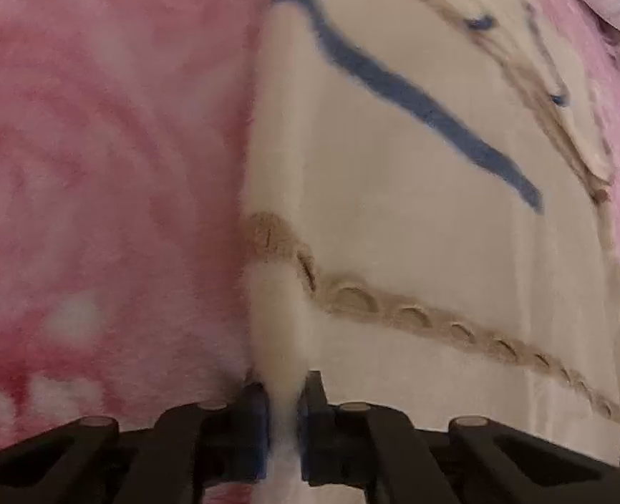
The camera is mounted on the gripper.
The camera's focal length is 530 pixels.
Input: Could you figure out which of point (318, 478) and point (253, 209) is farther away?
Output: Point (253, 209) is farther.
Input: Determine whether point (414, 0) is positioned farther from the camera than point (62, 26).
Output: Yes
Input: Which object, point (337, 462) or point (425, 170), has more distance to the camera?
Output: Point (425, 170) is the farther one.
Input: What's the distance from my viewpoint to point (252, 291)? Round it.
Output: Point (252, 291) sits about 0.15 meters away.
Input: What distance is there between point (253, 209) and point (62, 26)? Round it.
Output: My estimate is 0.08 meters.
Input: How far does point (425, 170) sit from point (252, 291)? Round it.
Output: Around 0.13 meters, point to point.
